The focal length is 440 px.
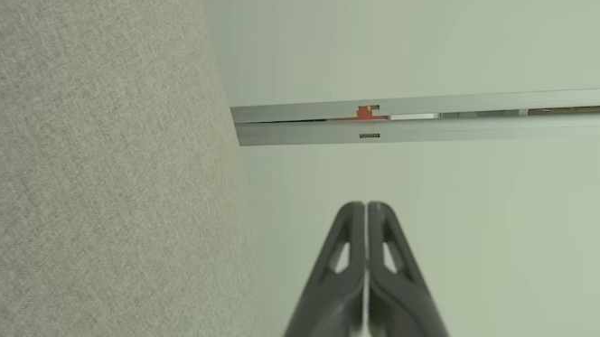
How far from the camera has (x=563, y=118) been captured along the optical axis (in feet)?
2.271

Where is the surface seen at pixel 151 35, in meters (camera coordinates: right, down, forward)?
(-0.092, -0.083, 0.291)

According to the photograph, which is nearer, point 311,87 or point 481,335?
point 311,87

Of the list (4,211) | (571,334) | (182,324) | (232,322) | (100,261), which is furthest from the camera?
(571,334)

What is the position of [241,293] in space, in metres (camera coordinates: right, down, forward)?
(-0.053, 0.117, 0.414)

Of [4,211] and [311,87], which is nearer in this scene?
[4,211]

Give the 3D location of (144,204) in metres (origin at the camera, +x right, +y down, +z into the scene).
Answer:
(-0.090, 0.022, 0.269)

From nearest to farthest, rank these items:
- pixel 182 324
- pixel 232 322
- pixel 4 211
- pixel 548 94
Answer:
1. pixel 4 211
2. pixel 182 324
3. pixel 232 322
4. pixel 548 94

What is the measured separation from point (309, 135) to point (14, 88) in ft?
1.991

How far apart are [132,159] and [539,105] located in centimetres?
65.5

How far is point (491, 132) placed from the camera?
0.724m

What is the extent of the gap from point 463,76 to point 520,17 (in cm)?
11.6

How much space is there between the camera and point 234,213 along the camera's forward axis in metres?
0.416

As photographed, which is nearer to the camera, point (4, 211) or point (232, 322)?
point (4, 211)

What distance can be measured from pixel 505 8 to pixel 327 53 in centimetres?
27.4

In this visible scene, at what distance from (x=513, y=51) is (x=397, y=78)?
0.599 feet

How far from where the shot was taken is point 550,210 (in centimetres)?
77.6

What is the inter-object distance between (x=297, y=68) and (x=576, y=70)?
0.440 meters

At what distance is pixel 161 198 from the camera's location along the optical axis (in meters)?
0.287

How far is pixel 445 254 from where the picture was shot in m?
0.861

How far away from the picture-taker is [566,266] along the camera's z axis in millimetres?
831

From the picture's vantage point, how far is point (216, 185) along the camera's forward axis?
1.235 feet

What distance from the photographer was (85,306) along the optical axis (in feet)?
0.713
